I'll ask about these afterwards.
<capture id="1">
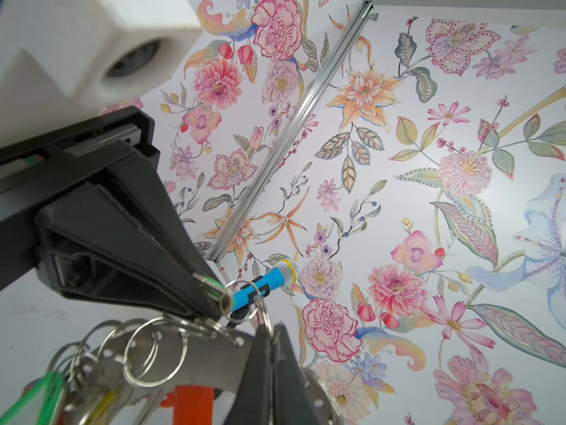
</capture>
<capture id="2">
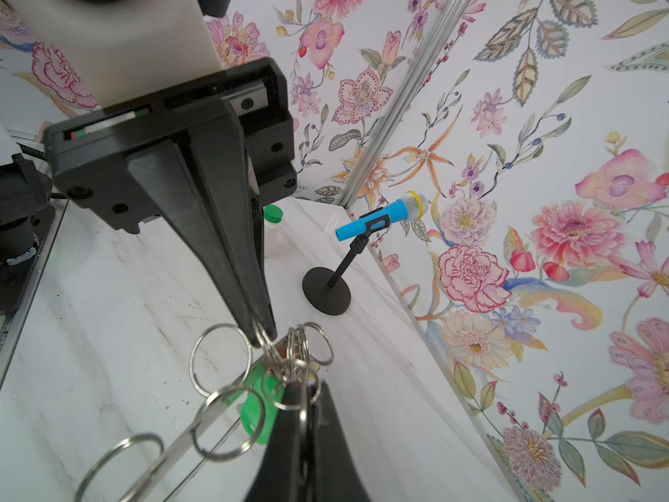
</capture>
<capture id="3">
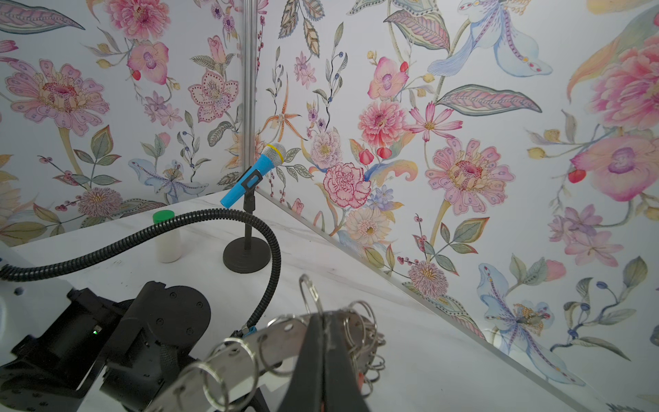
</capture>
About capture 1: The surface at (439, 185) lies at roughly 0.57 m from the camera.
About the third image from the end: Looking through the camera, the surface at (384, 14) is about 0.74 m away.
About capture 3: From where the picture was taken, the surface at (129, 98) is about 0.61 m away.
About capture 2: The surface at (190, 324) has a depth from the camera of 0.43 m.
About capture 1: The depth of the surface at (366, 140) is 0.69 m.
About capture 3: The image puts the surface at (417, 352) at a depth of 0.44 m.
